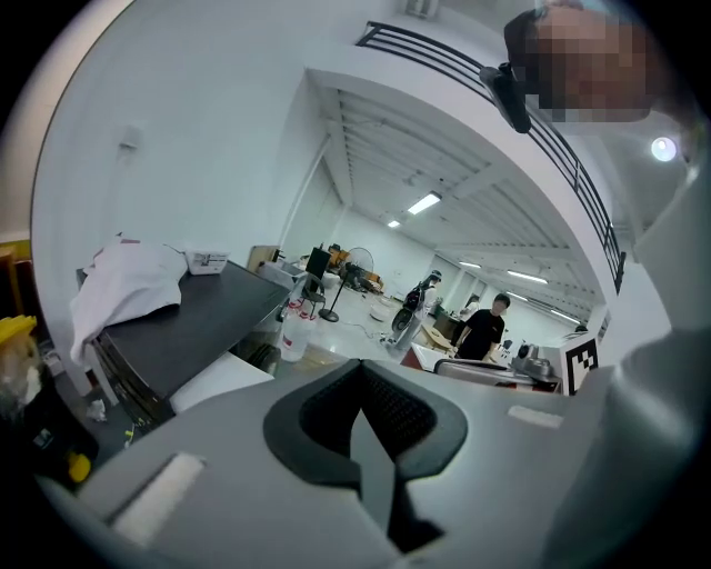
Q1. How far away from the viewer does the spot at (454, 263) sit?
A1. Close to 502.3 cm.

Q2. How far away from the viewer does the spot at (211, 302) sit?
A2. Close to 37.4 cm.

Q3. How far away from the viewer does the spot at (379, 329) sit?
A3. Close to 349.3 cm.

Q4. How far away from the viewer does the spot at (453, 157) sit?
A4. Close to 155.4 cm.

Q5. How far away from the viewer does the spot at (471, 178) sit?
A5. Close to 168.4 cm.

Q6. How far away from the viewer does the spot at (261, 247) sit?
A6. Close to 171.3 cm.

